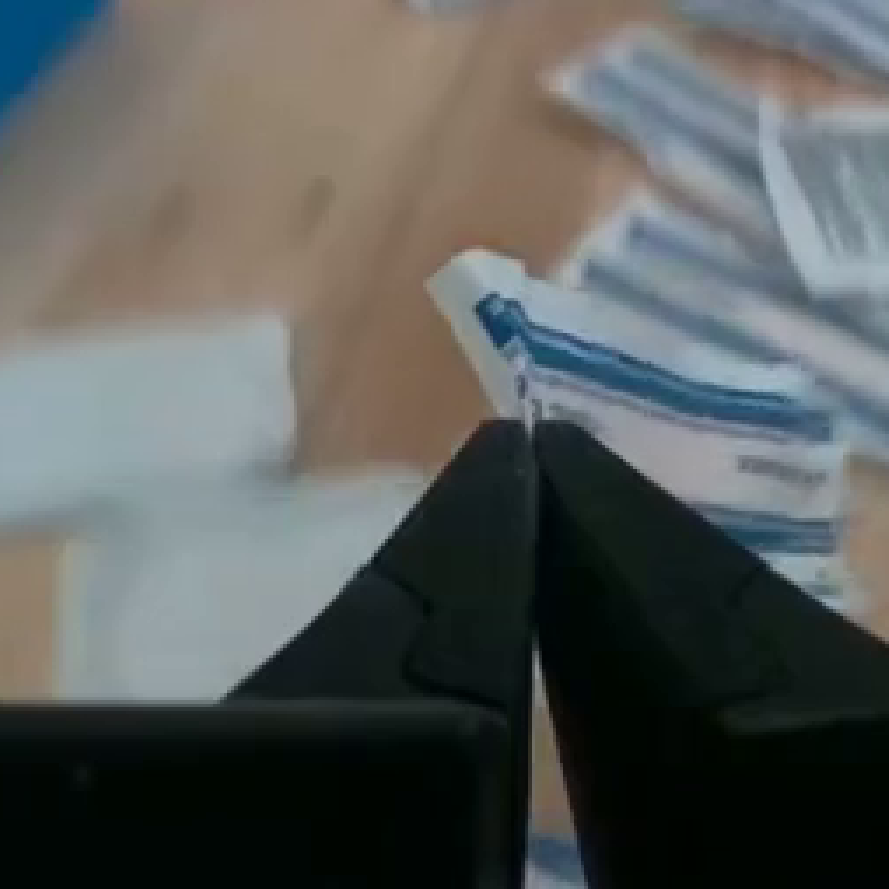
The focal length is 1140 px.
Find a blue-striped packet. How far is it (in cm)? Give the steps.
Location: (652, 400)
Endpoints: (441, 271), (840, 504)
Span in pixels = sqrt((840 - 441)**2 + (504 - 271)**2) = 462 px
Actual span ~ 7.8 cm
Depth = focal length * actual span / span in pixels = 1140 * 7.8 / 462 = 19.2 cm
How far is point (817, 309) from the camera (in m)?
0.199
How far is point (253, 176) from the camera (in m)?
0.226
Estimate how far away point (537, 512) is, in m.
0.086
